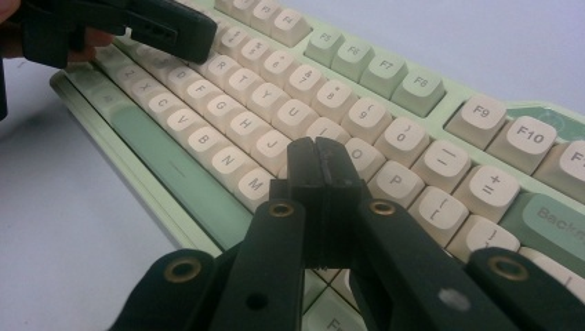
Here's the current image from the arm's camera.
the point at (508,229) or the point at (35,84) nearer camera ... point at (508,229)
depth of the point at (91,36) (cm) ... 17
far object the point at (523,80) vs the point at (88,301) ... point at (523,80)
